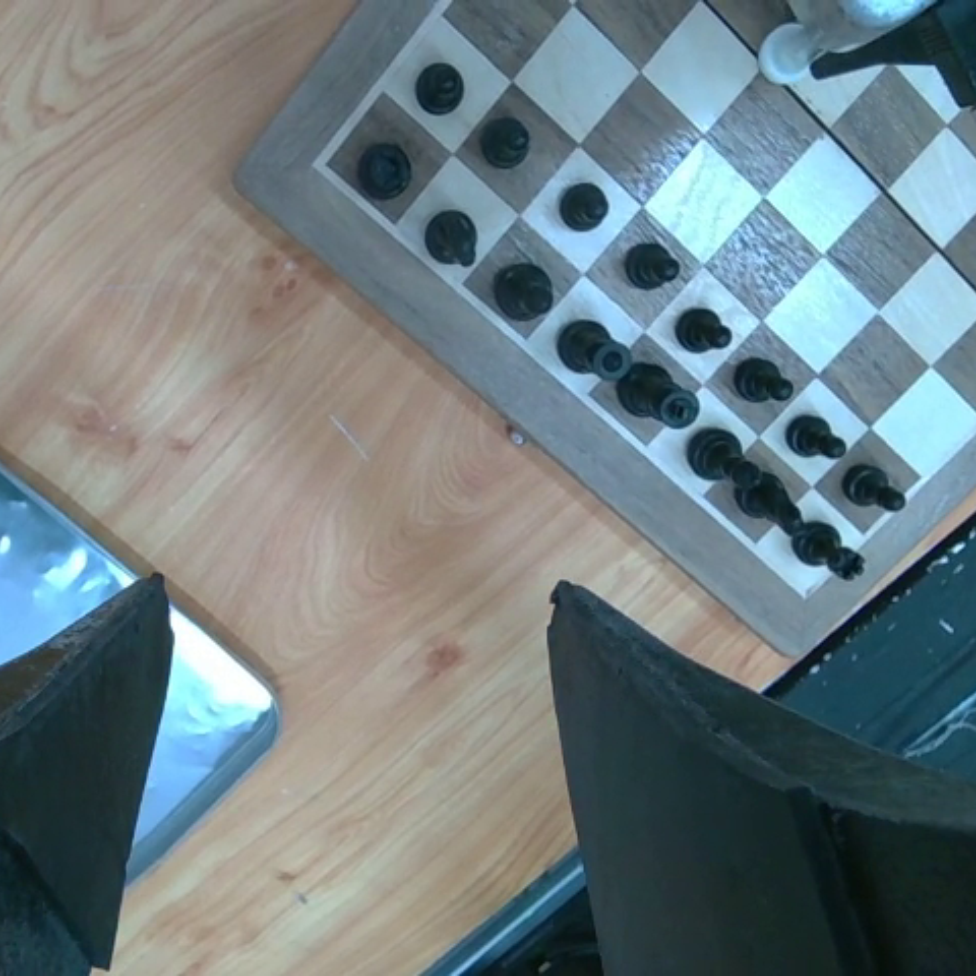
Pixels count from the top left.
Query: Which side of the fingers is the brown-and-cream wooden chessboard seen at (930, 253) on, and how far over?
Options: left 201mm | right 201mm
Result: right 201mm
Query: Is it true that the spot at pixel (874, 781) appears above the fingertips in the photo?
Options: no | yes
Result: no
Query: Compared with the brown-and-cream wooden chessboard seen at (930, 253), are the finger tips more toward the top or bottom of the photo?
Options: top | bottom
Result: bottom
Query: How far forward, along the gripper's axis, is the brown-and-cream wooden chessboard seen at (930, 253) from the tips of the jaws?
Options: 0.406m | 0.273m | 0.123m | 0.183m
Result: 0.183m
